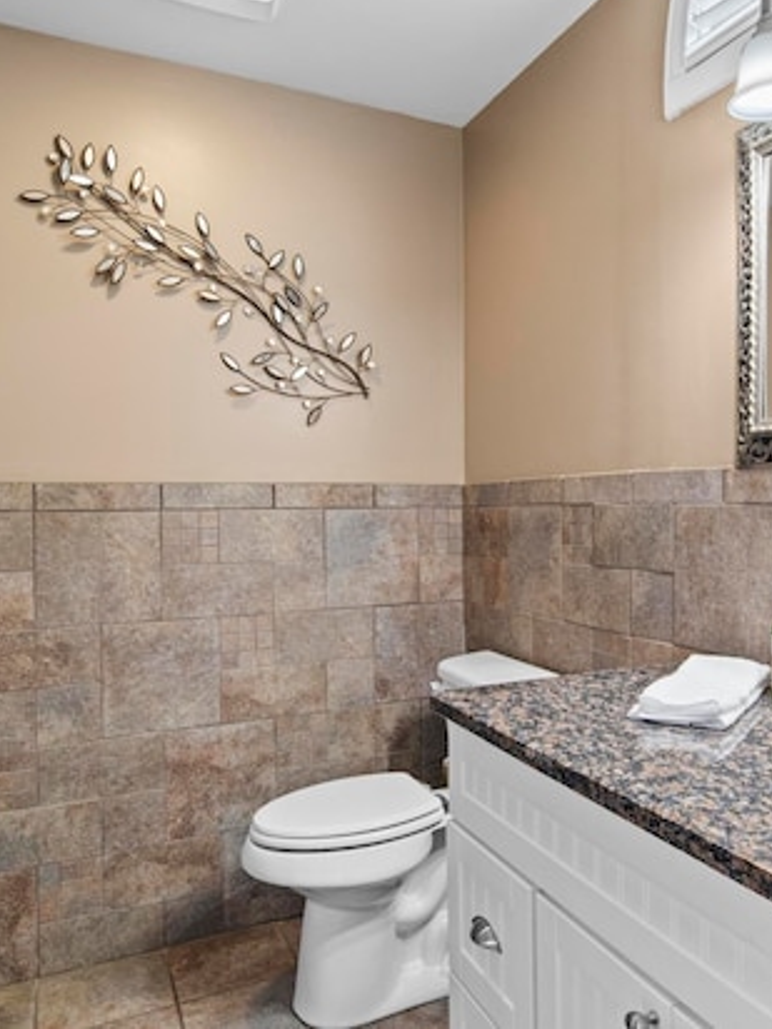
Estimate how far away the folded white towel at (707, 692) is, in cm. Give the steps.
Edge pixels: (628, 714), (769, 668)
Real span ≈ 24.3 cm
Apparent span = sqrt((769 - 628)^2 + (714 - 668)^2) = 148 px
Focal length ≈ 850 px
Depth = focal length * real span / apparent span = 850 * 24.3 / 148 = 139.6 cm
